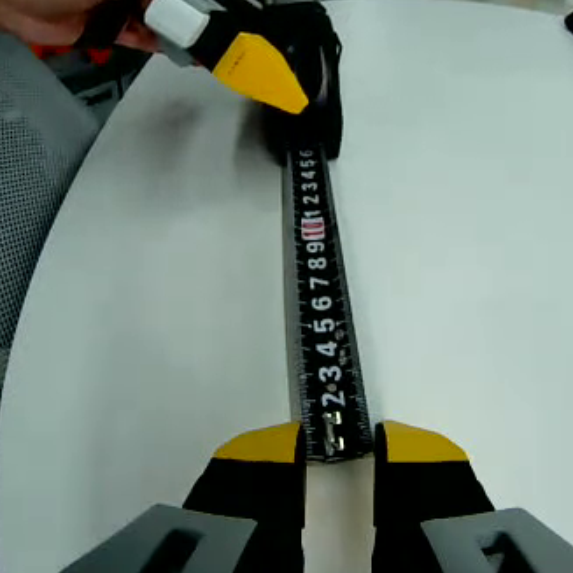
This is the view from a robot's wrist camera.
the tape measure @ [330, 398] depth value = 11.4 centimeters.
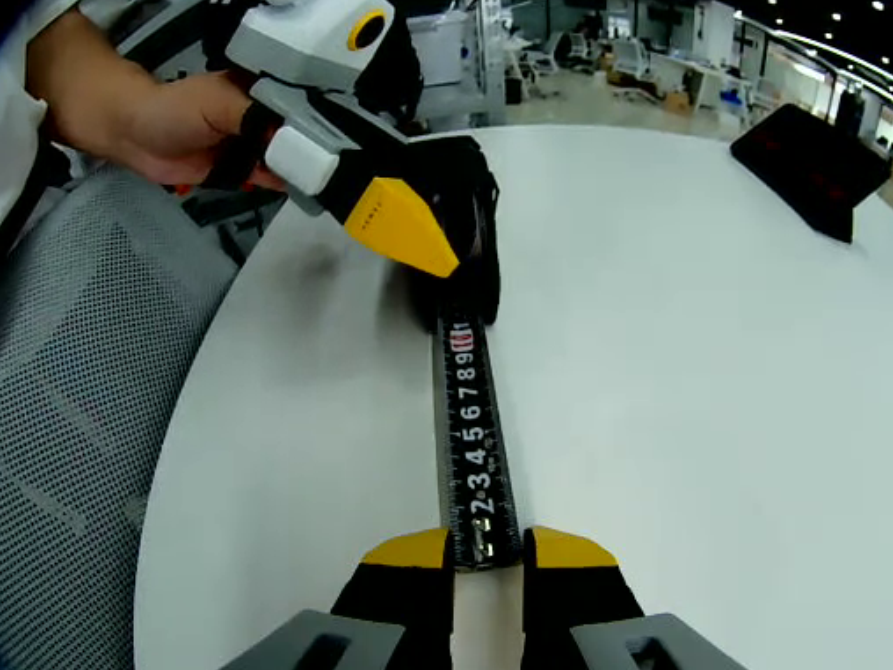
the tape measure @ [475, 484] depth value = 11.8 centimeters.
